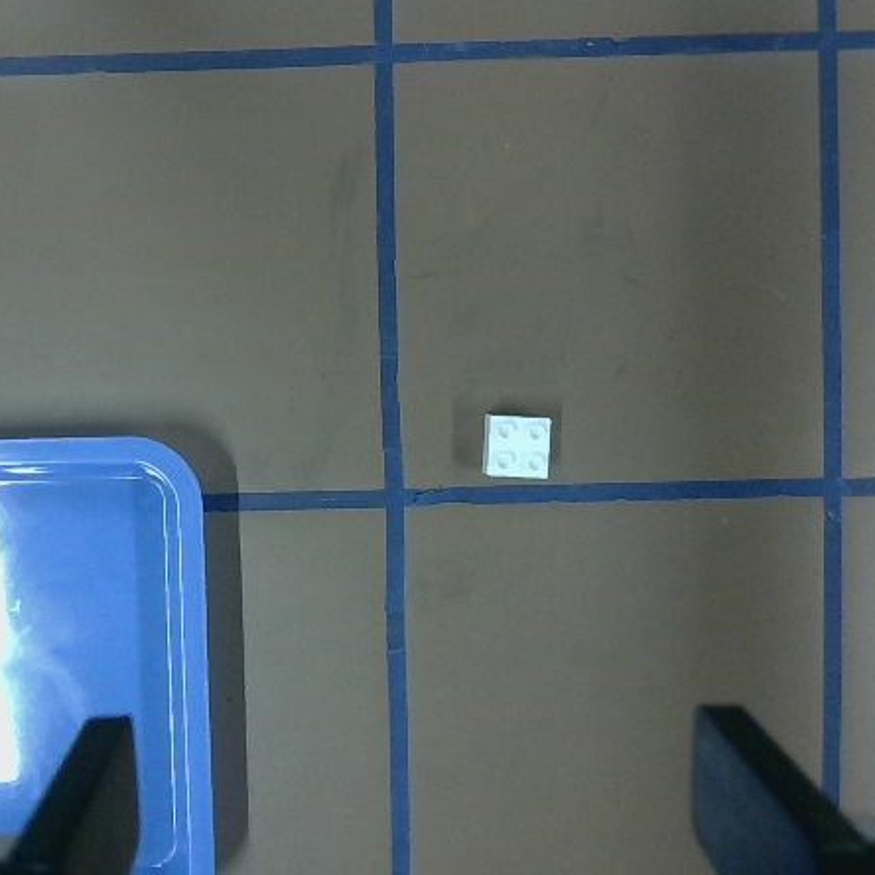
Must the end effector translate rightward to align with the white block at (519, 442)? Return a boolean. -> True
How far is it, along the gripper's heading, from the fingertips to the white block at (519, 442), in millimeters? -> Something like 319 mm.
